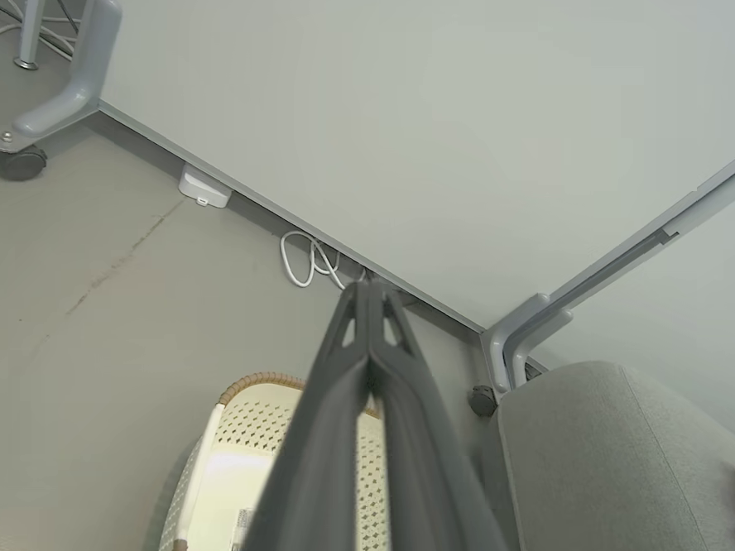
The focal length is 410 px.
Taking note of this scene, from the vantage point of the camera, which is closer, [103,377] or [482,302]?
[103,377]

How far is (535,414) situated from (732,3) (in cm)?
66.6

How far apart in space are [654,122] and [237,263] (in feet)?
2.451

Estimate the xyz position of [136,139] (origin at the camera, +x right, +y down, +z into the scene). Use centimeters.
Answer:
(-45.1, -26.7, 78.6)

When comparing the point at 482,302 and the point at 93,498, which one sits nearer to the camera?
the point at 93,498

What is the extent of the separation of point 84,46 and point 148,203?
10.06 inches

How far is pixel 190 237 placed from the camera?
712 millimetres

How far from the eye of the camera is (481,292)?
88.7cm

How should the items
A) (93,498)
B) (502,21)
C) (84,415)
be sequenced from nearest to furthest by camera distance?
(93,498) → (84,415) → (502,21)

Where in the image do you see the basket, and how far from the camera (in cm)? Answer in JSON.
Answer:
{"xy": [247, 443], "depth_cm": 51.4}

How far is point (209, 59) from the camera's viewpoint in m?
0.626

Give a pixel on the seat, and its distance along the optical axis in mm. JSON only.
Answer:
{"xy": [593, 459], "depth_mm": 523}

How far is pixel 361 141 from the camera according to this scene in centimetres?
68.9

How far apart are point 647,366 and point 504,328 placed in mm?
398

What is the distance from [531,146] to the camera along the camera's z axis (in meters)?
0.669

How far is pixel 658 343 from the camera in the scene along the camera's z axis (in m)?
0.931

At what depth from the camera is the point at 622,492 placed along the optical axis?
0.473 m

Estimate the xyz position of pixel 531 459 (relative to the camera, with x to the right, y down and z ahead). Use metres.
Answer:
(0.248, 0.278, 0.600)

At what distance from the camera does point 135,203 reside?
0.688 meters
